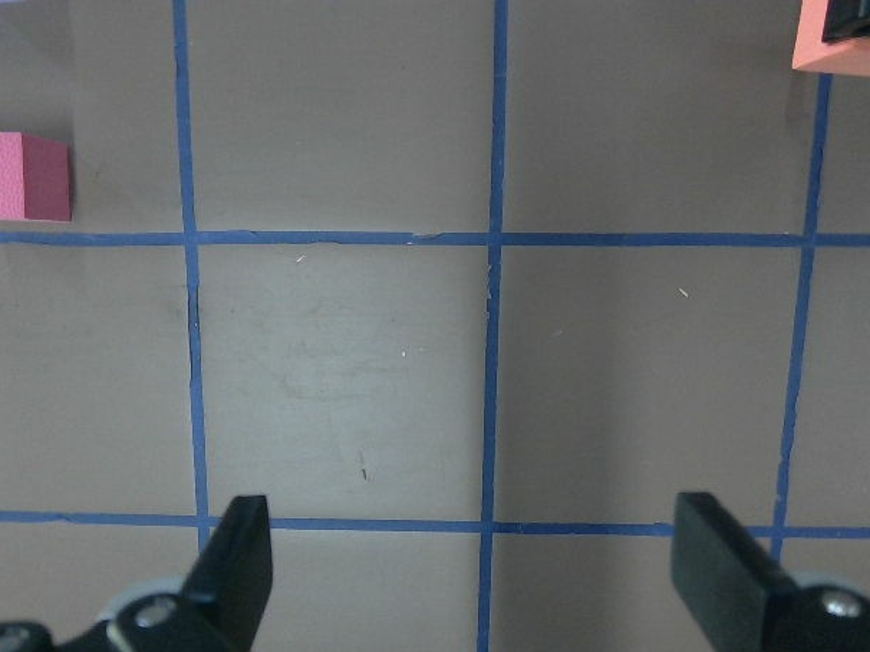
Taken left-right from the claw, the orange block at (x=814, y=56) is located 23 cm to the right.
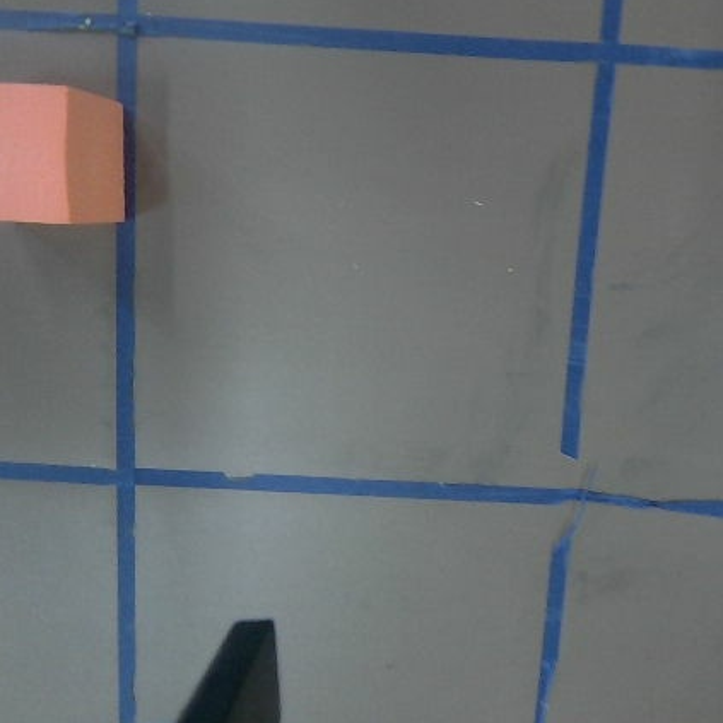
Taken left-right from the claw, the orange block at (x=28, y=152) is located 20 cm to the left.
